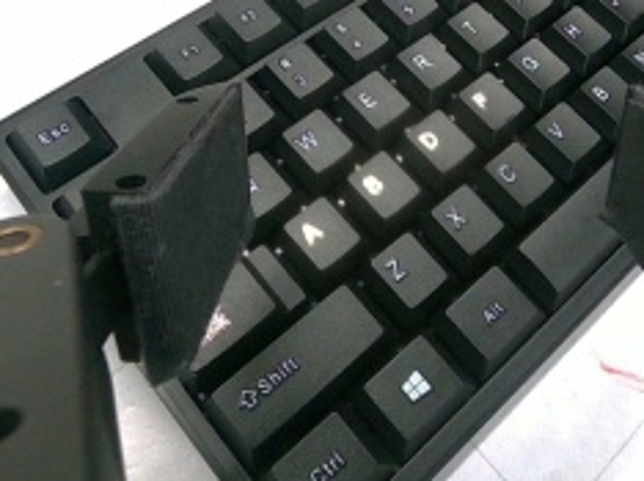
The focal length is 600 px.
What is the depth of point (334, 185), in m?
0.145
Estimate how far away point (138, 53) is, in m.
0.154
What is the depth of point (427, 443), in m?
0.124
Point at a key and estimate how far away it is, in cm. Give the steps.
Pixel: (282, 386)
Opposite edges: (226, 438), (368, 312)
Size in the image = √((368 − 226)² + (438 − 312)²) = 190 px
True size ≈ 3.8 cm
Distance from the camera = focal length × true size ÷ size in the image = 600 × 3.8 ÷ 190 = 12.0 cm
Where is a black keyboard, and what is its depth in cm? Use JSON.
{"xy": [436, 48], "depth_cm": 16.1}
